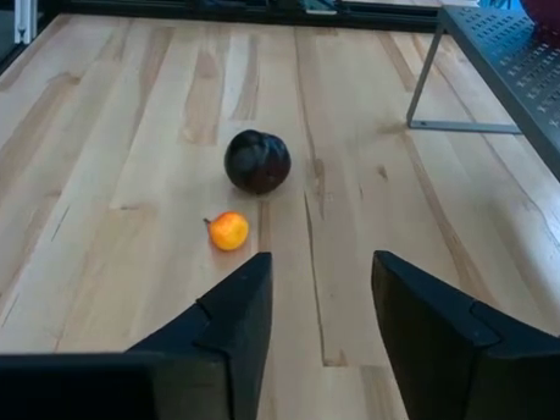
Input: Is the arm lined up on the small orange fruit located at (x=228, y=227), give or take 40 mm? Yes or no?
Output: No.
Input: How much reach is still needed along the approach axis to get level with the small orange fruit located at (x=228, y=227)? I need it in mm. Tell me briefly.
Output: About 194 mm, forward only.
Input: is the dark ball located at (x=255, y=154) left of the jaws
Yes or no?
Output: Yes.
Input: How far does the dark ball located at (x=255, y=154) lie from the point of view of this shot? I need it in mm. Tell me briefly.
Output: About 341 mm from the camera.
